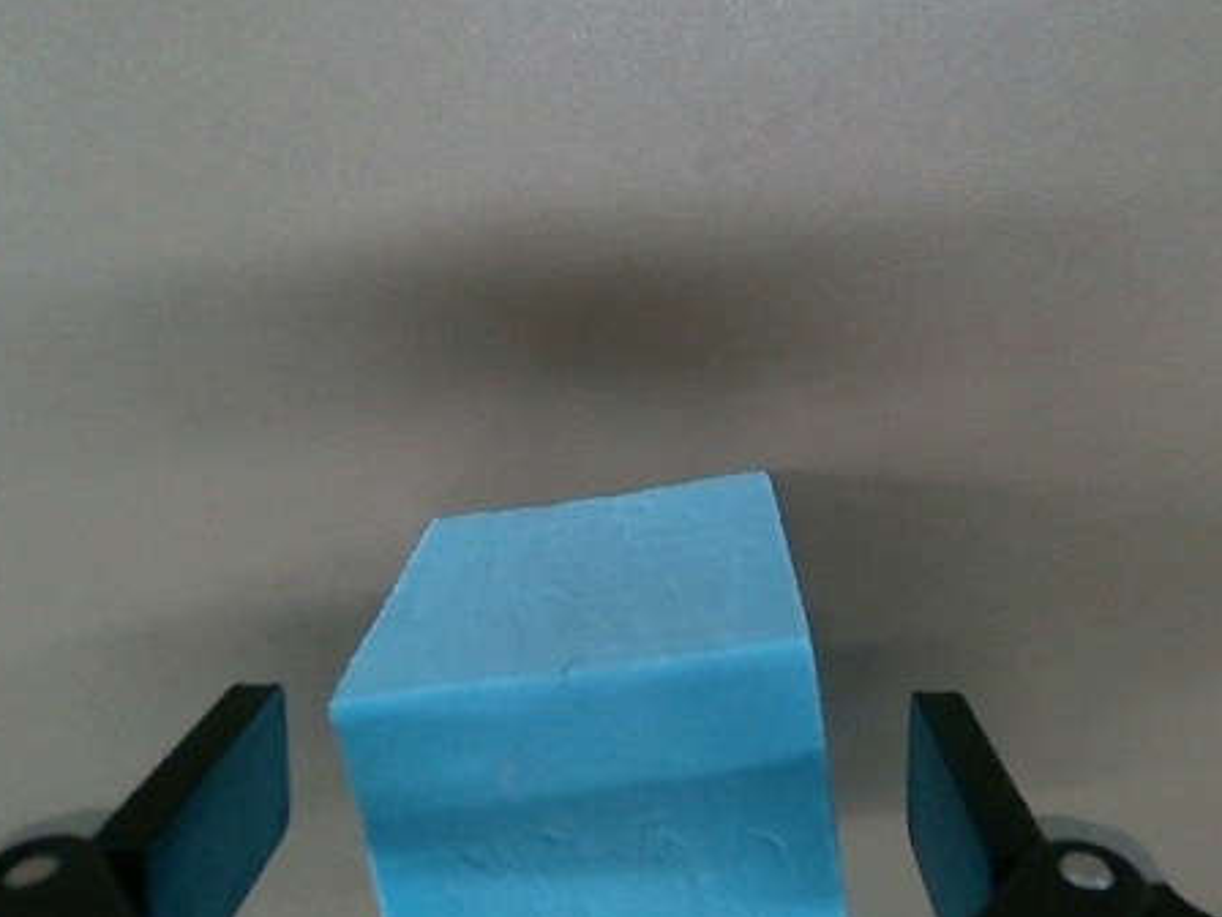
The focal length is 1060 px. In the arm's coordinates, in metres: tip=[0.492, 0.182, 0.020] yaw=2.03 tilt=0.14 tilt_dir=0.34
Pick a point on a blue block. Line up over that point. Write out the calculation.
Blue block: pixel (585, 740)
Going straight down, the gripper lands at: (602, 711)
Gap right in the picture: about 0.001 m
Gap up in the picture: about 0.021 m, ignoring height (the point only appears below the landing spot because of the viewpoint)
Picture right, in the arm's axes = (cos(yaw), sin(yaw)) = (cos(2.03), sin(2.03)) = (-0.443, 0.896)
Picture up, in the arm's axes = (-sin(yaw), cos(yaw)) = (-0.896, -0.443)
Move = gap right * picture right + gap up * picture up = 0.001 * (-0.443, 0.896) + 0.021 * (-0.896, -0.443) = (-0.019, -0.008) m
New position = tip + move = (0.492, 0.182) + (-0.019, -0.008) = (0.473, 0.174) m
Length of the move = sqrt((-0.019)^2 + (-0.008)^2) = 0.021 m
Lined up to begin with (within 0.02 m)? 0.021 >= 0.02, so no
